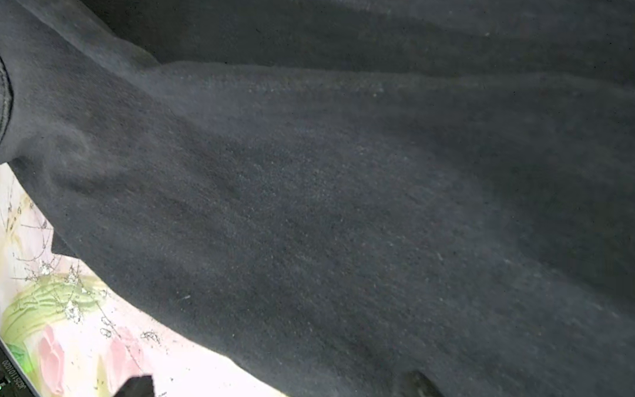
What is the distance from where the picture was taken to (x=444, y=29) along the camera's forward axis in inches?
5.50

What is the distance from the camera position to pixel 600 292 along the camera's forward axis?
13.5 centimetres

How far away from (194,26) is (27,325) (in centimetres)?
34.4

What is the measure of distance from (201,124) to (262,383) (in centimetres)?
13.2

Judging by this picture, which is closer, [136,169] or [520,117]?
[520,117]

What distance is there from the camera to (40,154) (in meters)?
0.253

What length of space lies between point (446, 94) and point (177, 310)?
174mm

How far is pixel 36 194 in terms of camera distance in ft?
0.873

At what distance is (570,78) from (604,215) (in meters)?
0.040

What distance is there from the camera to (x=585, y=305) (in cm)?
13.7

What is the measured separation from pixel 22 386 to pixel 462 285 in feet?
1.464

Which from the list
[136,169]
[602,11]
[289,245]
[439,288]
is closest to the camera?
[602,11]

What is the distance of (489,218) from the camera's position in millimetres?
142

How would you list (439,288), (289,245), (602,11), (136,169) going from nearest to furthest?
(602,11) < (439,288) < (289,245) < (136,169)

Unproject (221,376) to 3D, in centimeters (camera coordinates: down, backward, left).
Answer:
(9.7, -23.2, 5.7)

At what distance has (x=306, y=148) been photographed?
0.166 meters

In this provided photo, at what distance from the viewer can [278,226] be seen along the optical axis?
0.596 feet

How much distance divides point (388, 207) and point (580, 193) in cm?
5.9

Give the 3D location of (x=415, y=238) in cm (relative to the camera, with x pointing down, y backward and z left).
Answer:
(1.3, -15.5, -3.6)

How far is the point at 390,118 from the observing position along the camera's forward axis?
0.483ft

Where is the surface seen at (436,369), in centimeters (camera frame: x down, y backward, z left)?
(6.1, -16.2, -4.4)

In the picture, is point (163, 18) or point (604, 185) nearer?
point (604, 185)

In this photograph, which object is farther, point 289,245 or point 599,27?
point 289,245
